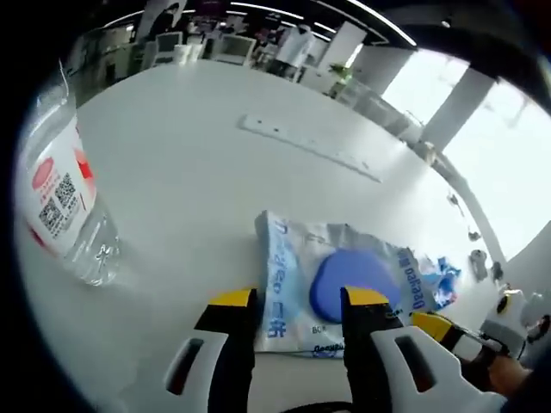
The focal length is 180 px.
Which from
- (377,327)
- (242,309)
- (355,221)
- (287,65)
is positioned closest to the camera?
(377,327)

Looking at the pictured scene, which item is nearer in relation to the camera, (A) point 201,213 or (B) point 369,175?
(A) point 201,213

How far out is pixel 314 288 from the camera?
0.136 meters

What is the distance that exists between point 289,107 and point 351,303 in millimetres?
441

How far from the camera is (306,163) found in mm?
267

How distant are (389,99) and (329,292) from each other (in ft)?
14.255

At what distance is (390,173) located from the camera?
1.363 ft

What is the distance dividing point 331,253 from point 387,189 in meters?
0.254

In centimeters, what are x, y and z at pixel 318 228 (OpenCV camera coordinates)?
(2.5, 1.6, 17.5)

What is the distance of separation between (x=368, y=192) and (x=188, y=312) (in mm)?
302

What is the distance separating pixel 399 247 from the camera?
0.221 metres

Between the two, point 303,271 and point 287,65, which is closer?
point 303,271

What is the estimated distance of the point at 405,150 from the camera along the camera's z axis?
0.762 m

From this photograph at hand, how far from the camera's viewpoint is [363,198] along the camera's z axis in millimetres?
276

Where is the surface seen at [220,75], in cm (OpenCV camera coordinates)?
(-22.6, -42.5, 41.6)

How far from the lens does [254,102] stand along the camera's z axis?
13.56 inches

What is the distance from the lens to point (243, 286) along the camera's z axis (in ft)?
0.422

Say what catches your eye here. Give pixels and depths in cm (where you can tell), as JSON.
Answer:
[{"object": "clear pouch", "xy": [293, 275]}, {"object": "clear water bottle", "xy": [56, 194]}, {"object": "blue oval sponge", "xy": [349, 280], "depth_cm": 15.4}, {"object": "white table", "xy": [189, 155], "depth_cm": 18.3}, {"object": "long white strip", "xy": [306, 146], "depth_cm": 29.7}]
